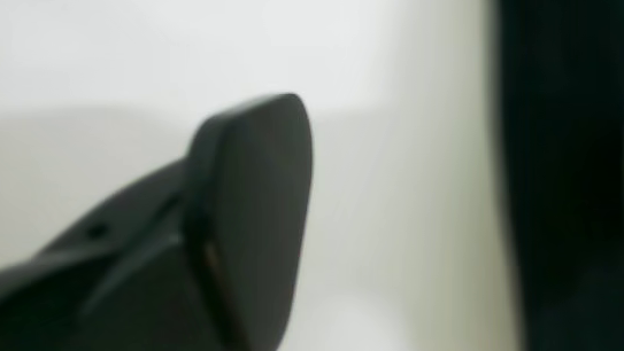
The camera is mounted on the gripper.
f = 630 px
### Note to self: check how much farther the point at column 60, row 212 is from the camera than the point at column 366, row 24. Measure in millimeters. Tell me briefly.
28 millimetres more distance.

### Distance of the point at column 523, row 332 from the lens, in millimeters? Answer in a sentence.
It's 143 millimetres away.

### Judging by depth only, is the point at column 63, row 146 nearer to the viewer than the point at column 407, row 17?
No.

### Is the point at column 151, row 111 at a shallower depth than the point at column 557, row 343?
No.

